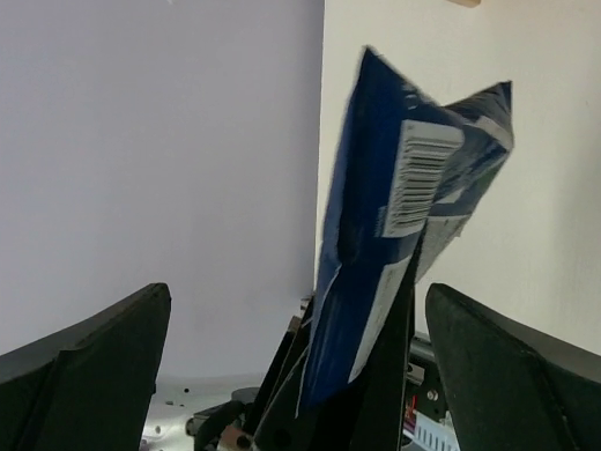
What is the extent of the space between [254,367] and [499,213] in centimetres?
56.6

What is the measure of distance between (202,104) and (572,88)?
0.579 m

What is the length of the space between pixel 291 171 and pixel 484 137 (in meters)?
0.725

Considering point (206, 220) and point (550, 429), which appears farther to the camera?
point (206, 220)

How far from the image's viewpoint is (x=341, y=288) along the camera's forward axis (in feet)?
0.525

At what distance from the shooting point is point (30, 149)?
0.687m

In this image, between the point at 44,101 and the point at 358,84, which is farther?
the point at 44,101

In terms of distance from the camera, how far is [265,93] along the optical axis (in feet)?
2.815

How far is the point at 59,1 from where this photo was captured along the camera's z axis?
0.695m

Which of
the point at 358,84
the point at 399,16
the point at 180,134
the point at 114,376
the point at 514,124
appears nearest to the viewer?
the point at 114,376

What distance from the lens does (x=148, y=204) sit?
76.7 centimetres

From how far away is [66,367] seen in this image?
0.084 meters

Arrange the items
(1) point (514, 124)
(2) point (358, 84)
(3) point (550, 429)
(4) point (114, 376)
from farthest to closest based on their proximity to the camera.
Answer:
1. (1) point (514, 124)
2. (2) point (358, 84)
3. (4) point (114, 376)
4. (3) point (550, 429)

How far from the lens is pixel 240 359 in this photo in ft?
2.810

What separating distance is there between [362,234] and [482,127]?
65 mm

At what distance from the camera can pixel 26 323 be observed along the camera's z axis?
69.7 cm

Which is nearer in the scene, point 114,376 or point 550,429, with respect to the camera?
point 550,429

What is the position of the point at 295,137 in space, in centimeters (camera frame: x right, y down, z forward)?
(-1.0, -17.2, 89.0)

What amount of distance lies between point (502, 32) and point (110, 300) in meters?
0.681

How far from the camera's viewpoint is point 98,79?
28.53 inches

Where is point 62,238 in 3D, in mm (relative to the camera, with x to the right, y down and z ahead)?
(-376, 21, 713)

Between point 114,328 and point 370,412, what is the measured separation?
118 mm

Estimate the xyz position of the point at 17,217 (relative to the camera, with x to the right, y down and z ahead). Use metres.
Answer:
(-0.432, -0.011, 0.687)
